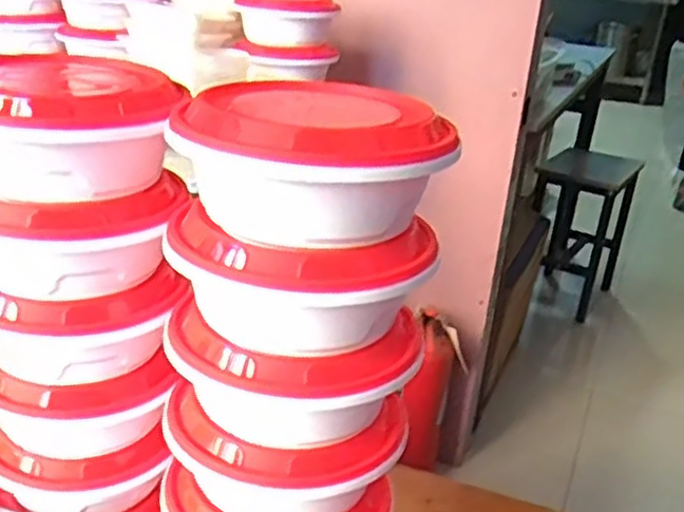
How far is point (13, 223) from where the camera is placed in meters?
0.455

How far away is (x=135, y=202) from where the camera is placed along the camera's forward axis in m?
0.495

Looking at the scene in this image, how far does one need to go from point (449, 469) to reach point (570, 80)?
3.270 ft

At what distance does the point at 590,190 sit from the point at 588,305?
15.30 inches

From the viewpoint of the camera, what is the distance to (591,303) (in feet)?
8.087

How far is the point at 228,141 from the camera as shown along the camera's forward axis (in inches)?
14.98

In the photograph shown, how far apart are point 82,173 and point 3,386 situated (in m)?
0.178

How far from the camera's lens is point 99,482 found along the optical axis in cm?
54.5

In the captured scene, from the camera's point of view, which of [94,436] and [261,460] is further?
[94,436]

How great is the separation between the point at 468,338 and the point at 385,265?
1078 mm

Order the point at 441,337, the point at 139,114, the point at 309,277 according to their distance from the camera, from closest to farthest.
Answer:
1. the point at 309,277
2. the point at 139,114
3. the point at 441,337

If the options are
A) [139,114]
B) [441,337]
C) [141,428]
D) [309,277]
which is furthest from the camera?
[441,337]

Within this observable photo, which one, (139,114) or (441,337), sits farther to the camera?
(441,337)

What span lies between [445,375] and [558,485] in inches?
14.96

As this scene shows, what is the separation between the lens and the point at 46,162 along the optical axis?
44.8 cm

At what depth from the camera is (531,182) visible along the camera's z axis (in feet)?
7.820

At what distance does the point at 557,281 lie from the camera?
2431 mm

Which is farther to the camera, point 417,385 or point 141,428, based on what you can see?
point 417,385

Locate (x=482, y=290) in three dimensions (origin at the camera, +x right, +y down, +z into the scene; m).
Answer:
(0.268, 0.067, 1.442)

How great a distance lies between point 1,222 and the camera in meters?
0.454

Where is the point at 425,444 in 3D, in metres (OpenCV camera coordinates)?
(0.176, 0.397, 1.576)

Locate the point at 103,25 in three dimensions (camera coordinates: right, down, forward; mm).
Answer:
(-405, -392, 1271)

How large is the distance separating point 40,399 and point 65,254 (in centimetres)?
11.7
